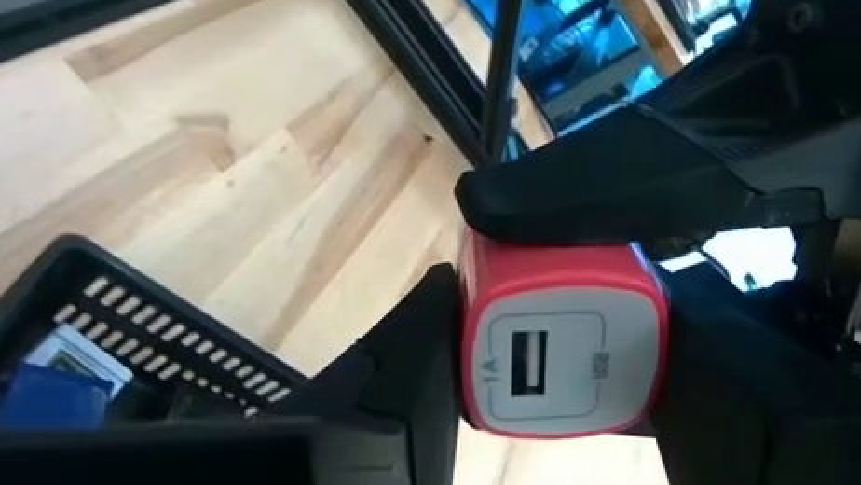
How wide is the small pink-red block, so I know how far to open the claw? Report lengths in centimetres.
approximately 2.9 centimeters

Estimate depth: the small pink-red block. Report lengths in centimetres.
approximately 8.6 centimeters

